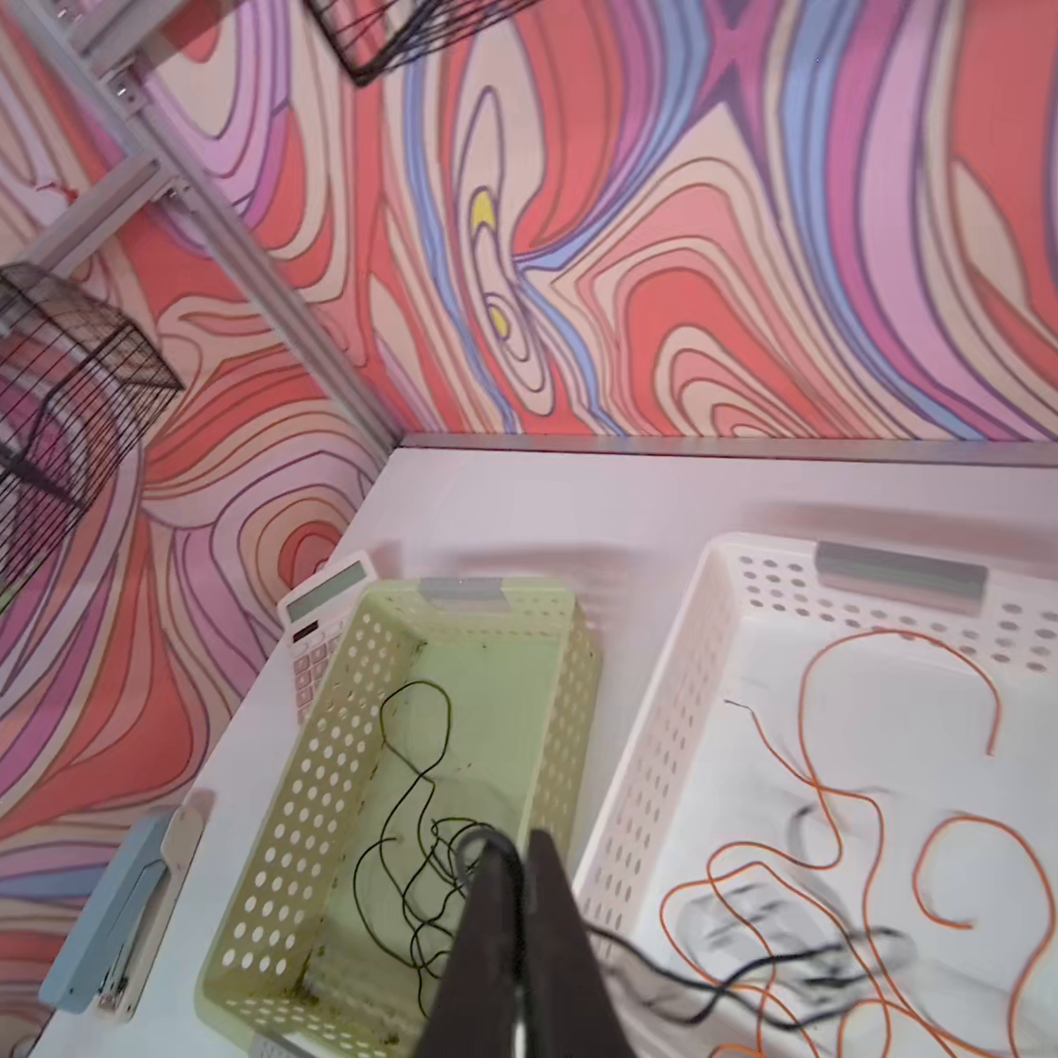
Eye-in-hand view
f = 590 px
How wide should I open the fingers to get around the grey stapler in cm? Roughly is fine.
7 cm
Which of these is closer to the viewer: the pale green basket or the calculator?
the pale green basket
